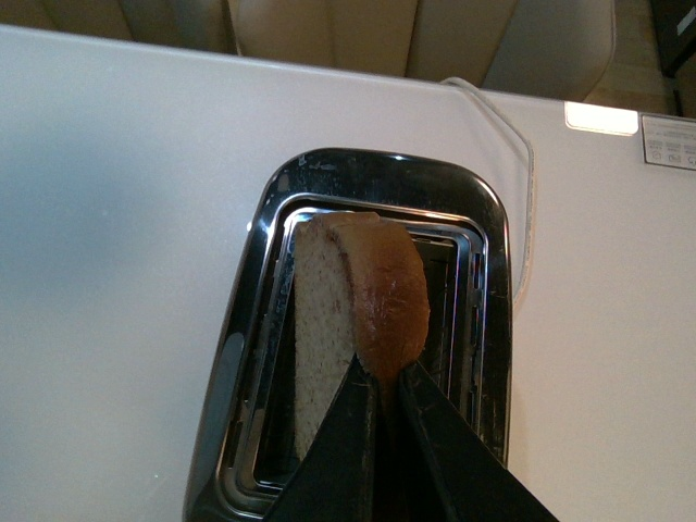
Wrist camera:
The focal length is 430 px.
Input: Please tell me the depth of the toaster near (496, 283) as seen from the camera. Give it in mm.
Output: 245
Input: what depth is the spot at (358, 383) at
Give it in mm.
Output: 83
Input: Estimate how far from the lens the bread near (363, 306) is. Give it in mm.
Output: 92
Input: From this vantage point, how far off is the spot at (176, 256)? Give it in mm.
Output: 453
